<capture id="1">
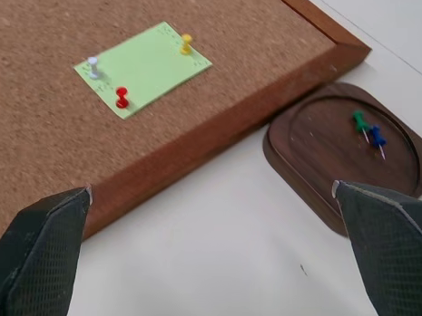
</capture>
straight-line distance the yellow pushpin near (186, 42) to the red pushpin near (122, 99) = 6.1 cm
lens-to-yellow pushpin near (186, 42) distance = 23.5 cm
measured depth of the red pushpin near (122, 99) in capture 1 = 20.8 cm
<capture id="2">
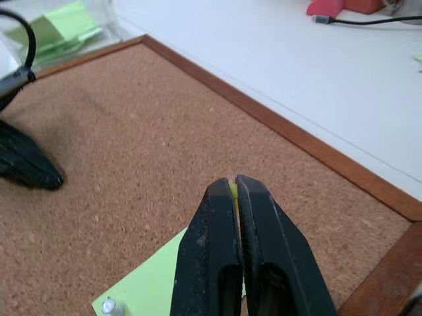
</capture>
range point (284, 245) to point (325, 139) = 17.9 cm
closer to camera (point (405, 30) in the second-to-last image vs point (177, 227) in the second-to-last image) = Point (177, 227) in the second-to-last image
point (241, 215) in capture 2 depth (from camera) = 8.1 cm
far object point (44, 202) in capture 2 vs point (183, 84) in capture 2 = Point (183, 84) in capture 2
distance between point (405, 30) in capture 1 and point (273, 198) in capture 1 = 20.5 cm
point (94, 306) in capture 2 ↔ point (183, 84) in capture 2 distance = 21.5 cm
